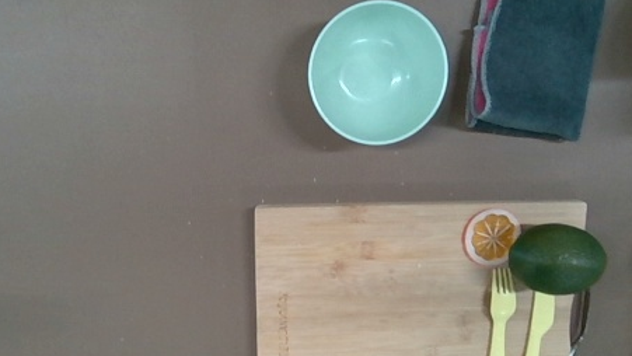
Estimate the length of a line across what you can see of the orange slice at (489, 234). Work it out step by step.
True span ≈ 5.7 cm
Opposite edges: (476, 262), (502, 209)
Apparent span = √((502 − 476)² + (262 − 209)²) = 59 px
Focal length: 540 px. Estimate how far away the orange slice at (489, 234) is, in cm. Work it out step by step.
Depth = focal length × true span / apparent span = 540 × 5.7 / 59 = 52.2 cm
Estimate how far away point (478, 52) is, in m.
0.497
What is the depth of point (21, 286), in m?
0.542
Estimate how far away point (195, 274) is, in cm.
54.6
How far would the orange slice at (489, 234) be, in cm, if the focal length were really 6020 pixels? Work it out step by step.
Depth = focal length × true span / apparent span = 6020 × 5.7 / 59 = 581.6 cm
